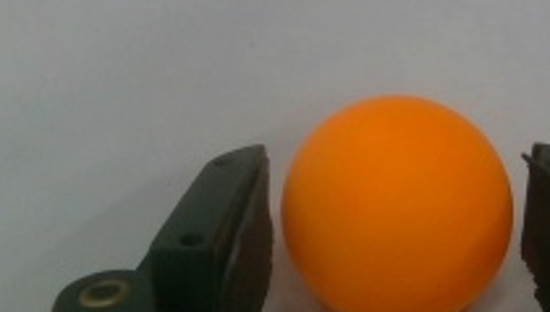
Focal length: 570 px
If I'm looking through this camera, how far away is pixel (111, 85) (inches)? Around 5.4 inches.
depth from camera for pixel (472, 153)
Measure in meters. Around 0.074 meters.
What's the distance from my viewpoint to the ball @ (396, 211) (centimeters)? Around 7.1 centimeters.
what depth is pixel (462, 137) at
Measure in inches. Around 2.9 inches.
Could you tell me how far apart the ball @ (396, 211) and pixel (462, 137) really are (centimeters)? Around 1.4 centimeters.
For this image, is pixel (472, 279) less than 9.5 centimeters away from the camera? Yes.
